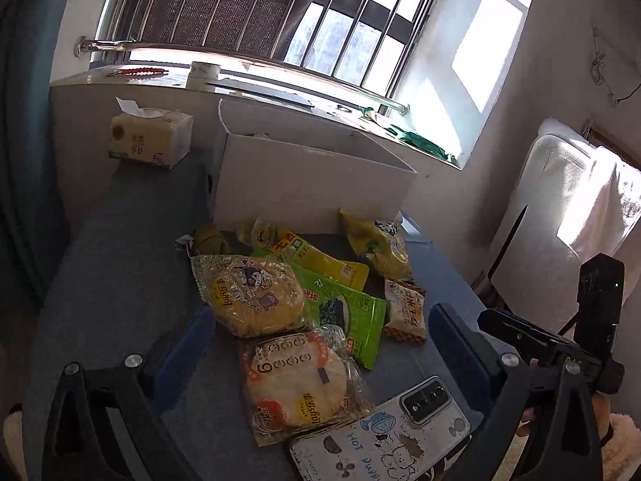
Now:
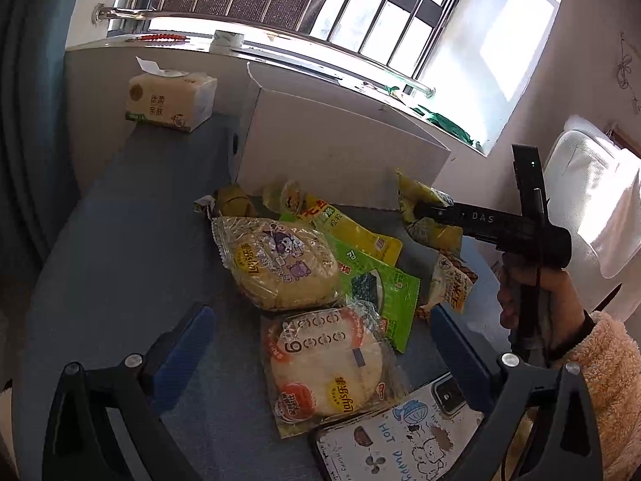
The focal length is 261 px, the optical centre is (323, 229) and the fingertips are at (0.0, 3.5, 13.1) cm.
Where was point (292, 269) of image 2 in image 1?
[262, 300]
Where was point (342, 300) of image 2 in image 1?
[308, 325]
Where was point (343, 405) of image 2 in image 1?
[311, 417]
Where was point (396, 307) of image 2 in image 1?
[362, 328]
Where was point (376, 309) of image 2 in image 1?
[343, 331]
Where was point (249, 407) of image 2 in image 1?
[229, 420]
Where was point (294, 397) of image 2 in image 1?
[267, 411]
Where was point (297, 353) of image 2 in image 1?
[268, 373]
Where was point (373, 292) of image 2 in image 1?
[340, 316]
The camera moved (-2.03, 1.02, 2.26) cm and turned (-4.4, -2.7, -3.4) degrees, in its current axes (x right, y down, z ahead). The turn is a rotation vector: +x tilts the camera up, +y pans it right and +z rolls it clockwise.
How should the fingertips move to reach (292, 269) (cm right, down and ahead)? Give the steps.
Match in image 1: (262, 300)
Lens distortion: too large to triangulate
Depth by eye ≈ 17.8 cm
Right of the camera = (x − centre x) × depth / focal length = (292 − 323) × 17.8 / 261 = -2.1 cm
Down from the camera = (y − centre y) × depth / focal length = (269 − 229) × 17.8 / 261 = 2.7 cm
From the fingertips = (right, down, depth) − fingertips = (-2.1, 2.7, 17.8) − (0.0, 3.5, 13.1) = (-2.1, -0.8, 4.7) cm
Between the fingers? no
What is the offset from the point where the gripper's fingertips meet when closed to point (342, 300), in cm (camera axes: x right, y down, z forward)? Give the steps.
Match in image 1: (308, 325)
Lens distortion: too large to triangulate
Depth by eye ≈ 19.0 cm
Right of the camera = (x − centre x) × depth / focal length = (342 − 323) × 19.0 / 261 = 1.4 cm
Down from the camera = (y − centre y) × depth / focal length = (300 − 229) × 19.0 / 261 = 5.2 cm
From the fingertips = (right, down, depth) − fingertips = (1.4, 5.2, 19.0) − (0.0, 3.5, 13.1) = (1.4, 1.7, 5.9) cm
Between the fingers? no
